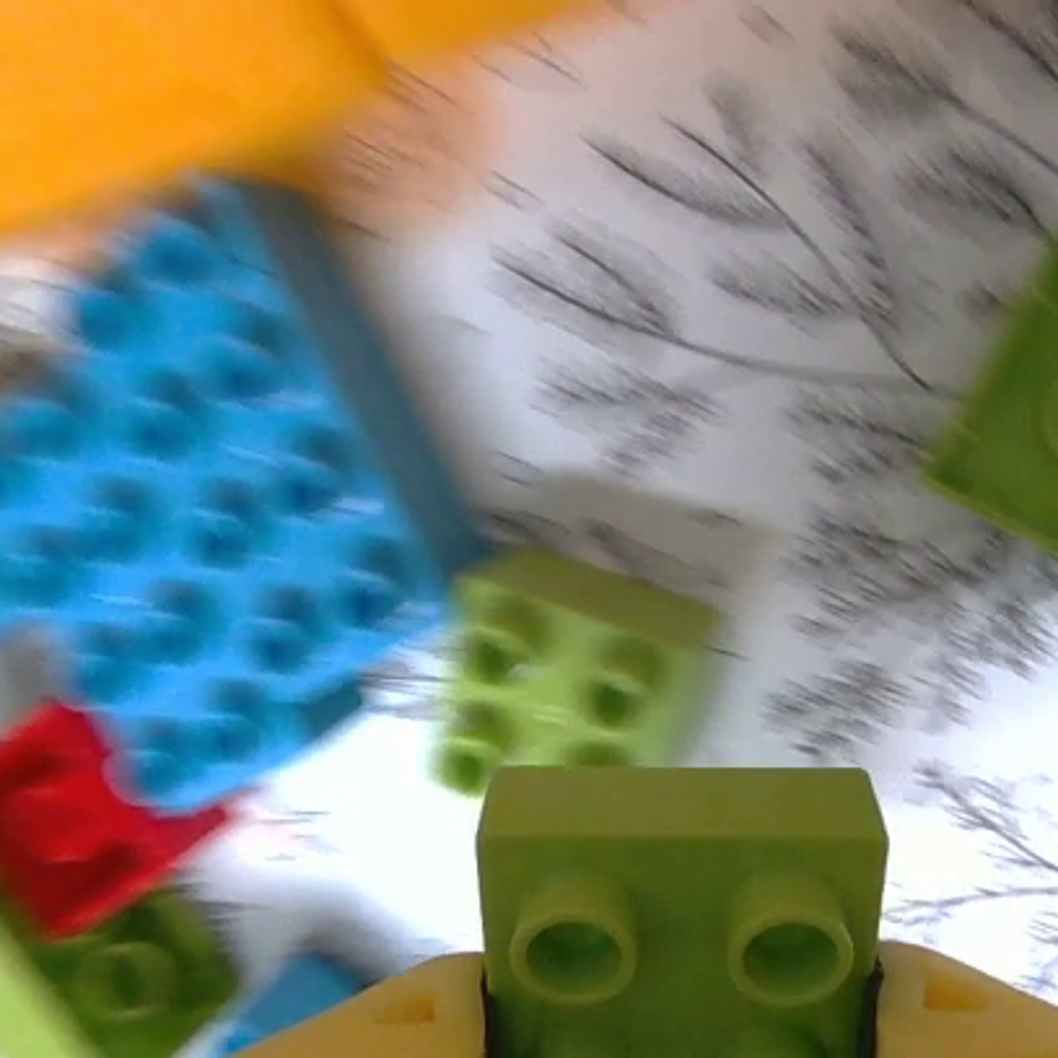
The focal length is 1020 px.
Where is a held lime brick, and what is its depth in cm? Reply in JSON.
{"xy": [680, 895], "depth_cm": 7.8}
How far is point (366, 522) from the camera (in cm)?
13.0
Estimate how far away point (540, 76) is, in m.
0.128
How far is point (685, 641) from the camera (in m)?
0.129
